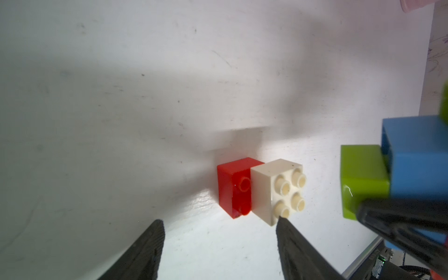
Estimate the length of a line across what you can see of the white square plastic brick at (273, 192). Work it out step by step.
Physical size ≈ 3.3 cm
Endpoints: (251, 193), (301, 191)
Apparent size = √((301 - 251)² + (193 - 191)²) = 50 px
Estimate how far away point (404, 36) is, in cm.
26.5
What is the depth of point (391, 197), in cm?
8.1
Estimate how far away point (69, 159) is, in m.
0.075
